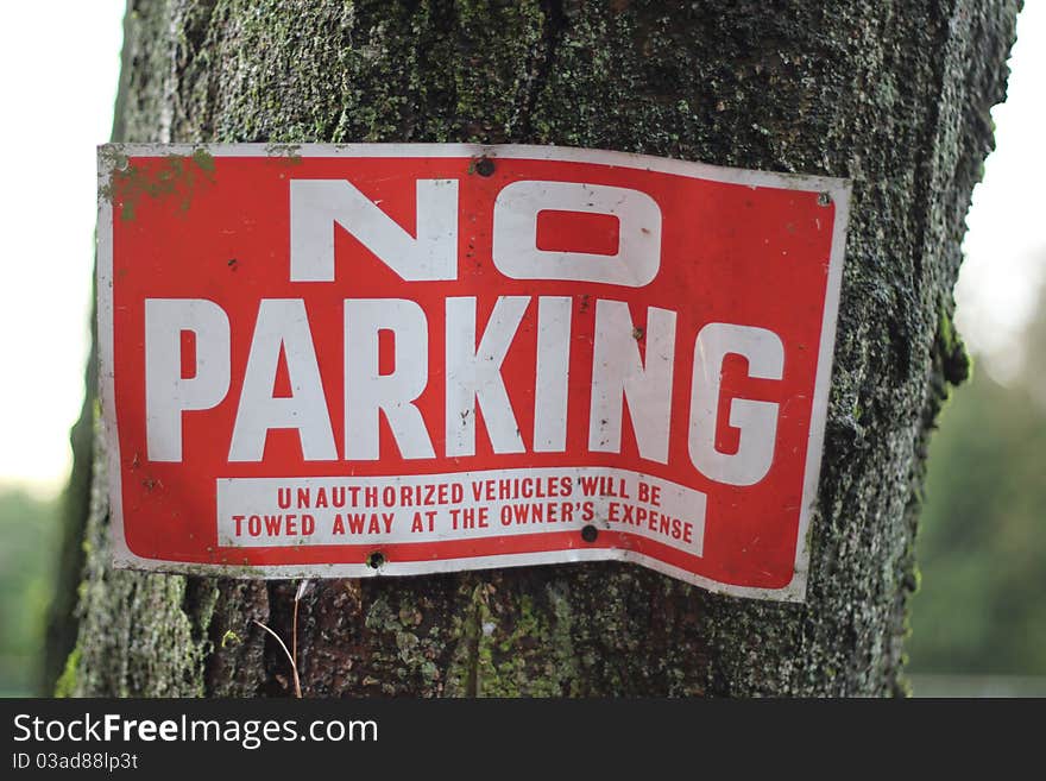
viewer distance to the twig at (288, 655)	29.8 in
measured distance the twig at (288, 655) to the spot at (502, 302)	10.7 in
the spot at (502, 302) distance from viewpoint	29.3 in
